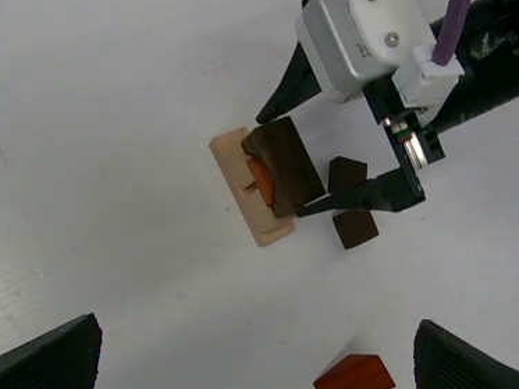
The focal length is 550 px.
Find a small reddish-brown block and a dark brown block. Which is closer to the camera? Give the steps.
Small reddish-brown block: pixel (358, 377), depth ≈ 42.0 cm
Dark brown block: pixel (274, 142), depth ≈ 36.5 cm
Depths: 36.5 < 42.0
Answer: dark brown block
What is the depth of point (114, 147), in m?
0.398
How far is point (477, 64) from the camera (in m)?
0.270
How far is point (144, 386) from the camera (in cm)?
38.4
